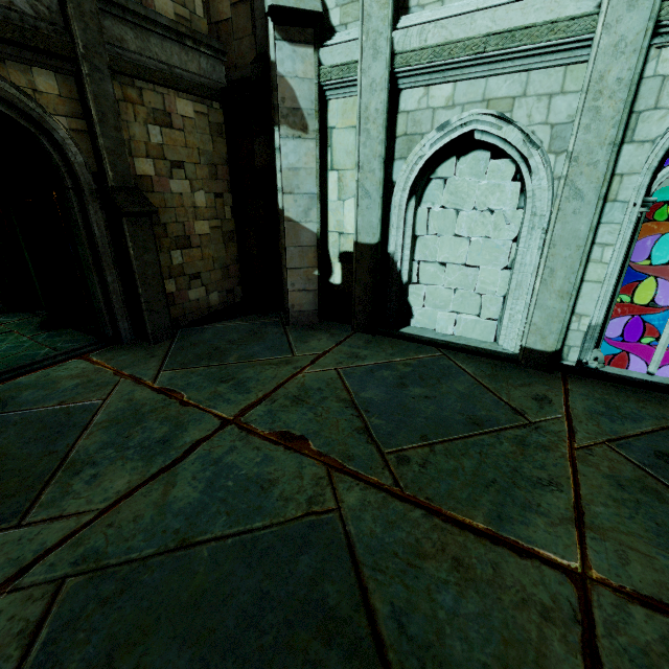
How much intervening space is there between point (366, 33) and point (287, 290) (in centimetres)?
480

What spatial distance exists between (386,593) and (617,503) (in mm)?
2612

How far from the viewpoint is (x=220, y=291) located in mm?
8680

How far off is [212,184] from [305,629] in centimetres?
830

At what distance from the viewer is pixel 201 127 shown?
734cm

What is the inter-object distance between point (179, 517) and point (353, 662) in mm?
1957

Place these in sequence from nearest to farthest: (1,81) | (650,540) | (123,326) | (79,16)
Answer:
(650,540), (1,81), (79,16), (123,326)

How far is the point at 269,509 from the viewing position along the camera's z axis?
333 cm

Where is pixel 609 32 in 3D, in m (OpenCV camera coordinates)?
(3.50, -3.83, 4.25)

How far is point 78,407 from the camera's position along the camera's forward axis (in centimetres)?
492

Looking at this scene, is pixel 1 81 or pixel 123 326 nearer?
pixel 1 81

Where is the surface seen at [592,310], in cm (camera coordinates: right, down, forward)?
(424, -39, 551)

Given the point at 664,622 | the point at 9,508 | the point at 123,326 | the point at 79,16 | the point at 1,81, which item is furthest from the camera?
the point at 123,326

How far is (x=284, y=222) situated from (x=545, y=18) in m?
5.07

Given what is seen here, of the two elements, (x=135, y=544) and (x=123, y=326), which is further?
(x=123, y=326)

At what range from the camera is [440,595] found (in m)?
2.62

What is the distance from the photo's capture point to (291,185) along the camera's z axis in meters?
6.88

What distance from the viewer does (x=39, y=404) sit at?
4.99 meters

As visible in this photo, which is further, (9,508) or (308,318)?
(308,318)

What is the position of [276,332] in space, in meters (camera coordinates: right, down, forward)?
(-1.32, -0.04, 7.59)

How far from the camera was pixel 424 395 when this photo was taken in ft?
17.2

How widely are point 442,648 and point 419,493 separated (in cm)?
131

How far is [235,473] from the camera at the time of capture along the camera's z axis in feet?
12.3
